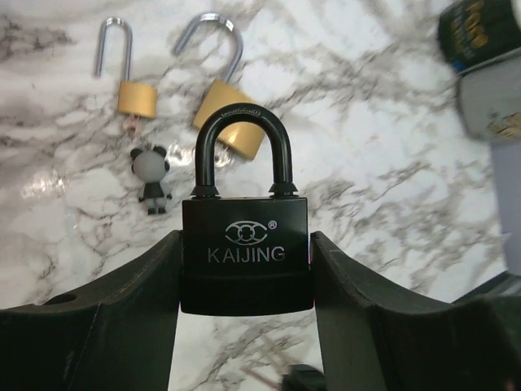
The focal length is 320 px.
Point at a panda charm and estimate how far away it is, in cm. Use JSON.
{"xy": [151, 167], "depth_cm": 25.6}
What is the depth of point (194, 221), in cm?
13.1
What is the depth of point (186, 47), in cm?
29.1
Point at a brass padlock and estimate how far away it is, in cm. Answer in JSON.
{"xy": [242, 138], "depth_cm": 29.9}
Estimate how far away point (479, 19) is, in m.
0.399
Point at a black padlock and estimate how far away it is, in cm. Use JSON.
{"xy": [245, 244], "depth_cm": 12.9}
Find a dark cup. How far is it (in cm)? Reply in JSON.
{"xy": [478, 30], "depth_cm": 40.4}
